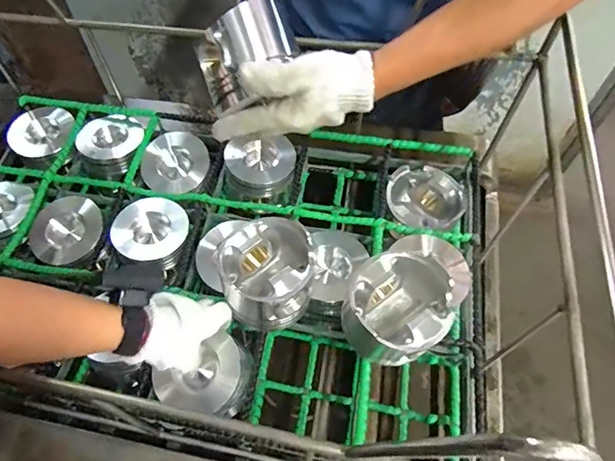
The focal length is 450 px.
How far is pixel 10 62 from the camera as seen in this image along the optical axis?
887 mm

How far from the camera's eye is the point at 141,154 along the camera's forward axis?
0.712 m

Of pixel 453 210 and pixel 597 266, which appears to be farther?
pixel 597 266

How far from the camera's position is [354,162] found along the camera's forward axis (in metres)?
0.793

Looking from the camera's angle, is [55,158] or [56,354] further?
[55,158]

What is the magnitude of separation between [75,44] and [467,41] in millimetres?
821

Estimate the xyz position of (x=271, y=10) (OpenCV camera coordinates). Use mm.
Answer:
(-40, -237, 490)

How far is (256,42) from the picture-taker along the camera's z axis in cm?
48.1

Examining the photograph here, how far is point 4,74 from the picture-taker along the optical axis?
898mm

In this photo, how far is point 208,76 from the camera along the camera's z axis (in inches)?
19.81

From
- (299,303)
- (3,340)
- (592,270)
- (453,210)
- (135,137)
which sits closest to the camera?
(3,340)

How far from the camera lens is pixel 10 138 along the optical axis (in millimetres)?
738

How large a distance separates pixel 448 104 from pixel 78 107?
0.622m

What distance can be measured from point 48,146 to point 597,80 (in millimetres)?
1257

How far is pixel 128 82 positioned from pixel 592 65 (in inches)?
50.56

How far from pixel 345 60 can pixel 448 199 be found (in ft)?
0.988

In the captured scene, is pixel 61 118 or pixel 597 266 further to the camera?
pixel 597 266

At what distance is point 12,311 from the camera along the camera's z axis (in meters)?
0.373

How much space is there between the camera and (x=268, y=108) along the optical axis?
0.497 metres

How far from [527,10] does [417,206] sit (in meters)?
0.321

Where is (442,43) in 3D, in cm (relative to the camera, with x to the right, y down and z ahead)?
(13.2, -18.5, 46.5)

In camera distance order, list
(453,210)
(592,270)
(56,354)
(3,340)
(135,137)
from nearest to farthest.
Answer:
(3,340), (56,354), (453,210), (135,137), (592,270)

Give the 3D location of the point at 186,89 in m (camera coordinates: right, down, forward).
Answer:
(-0.379, -0.437, 1.376)
